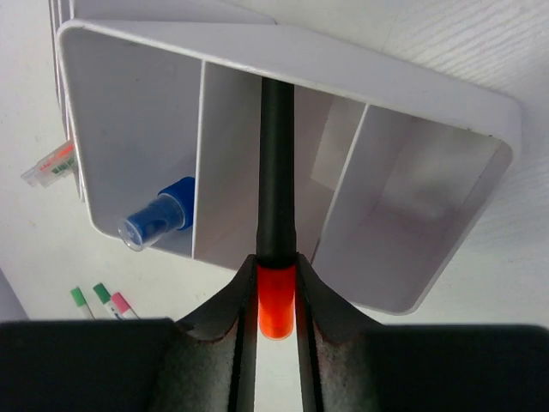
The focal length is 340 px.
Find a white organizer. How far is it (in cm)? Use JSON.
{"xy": [407, 148], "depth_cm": 19.8}
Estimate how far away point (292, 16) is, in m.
0.210
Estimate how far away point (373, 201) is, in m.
0.202
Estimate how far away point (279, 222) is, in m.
0.126
